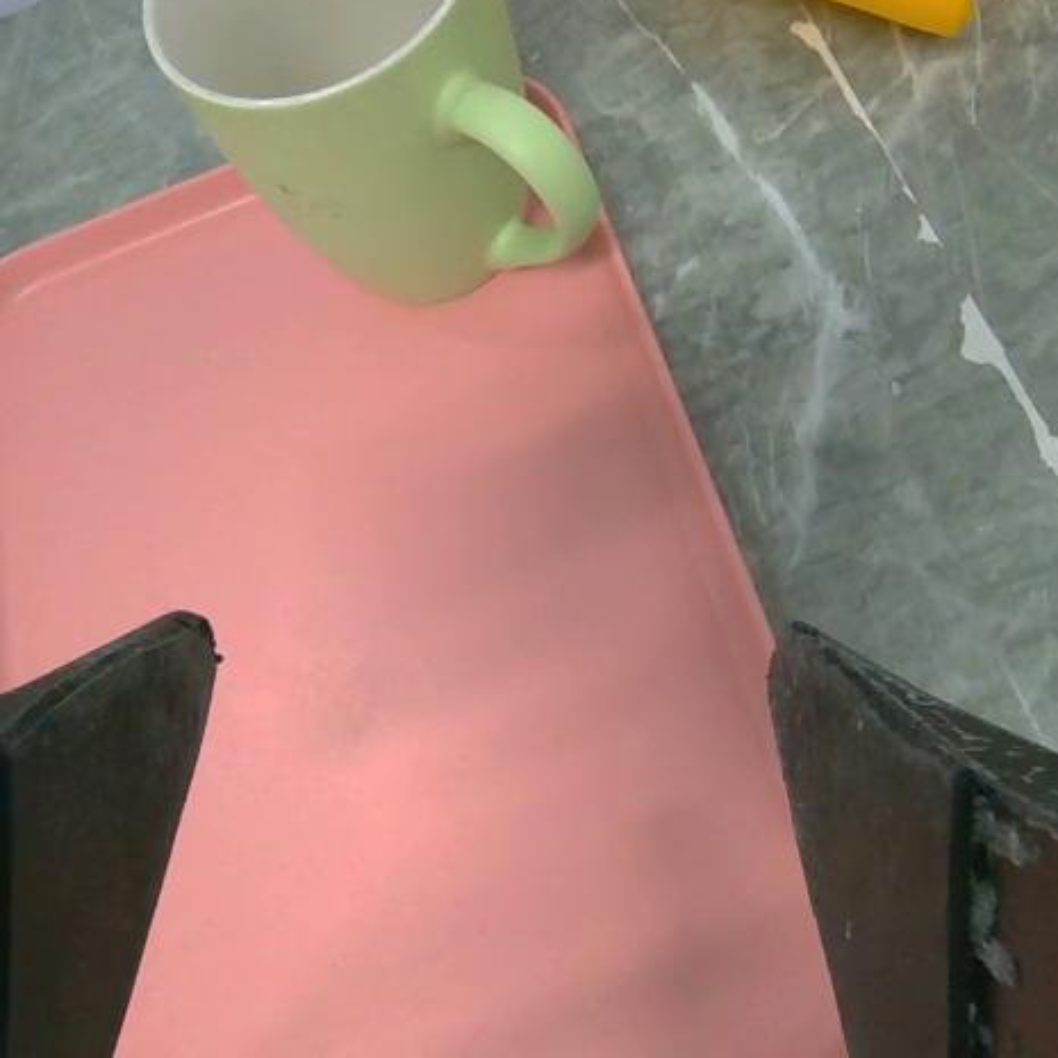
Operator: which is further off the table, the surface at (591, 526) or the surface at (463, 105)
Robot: surface at (463, 105)
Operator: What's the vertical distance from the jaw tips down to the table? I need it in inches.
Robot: 4.5
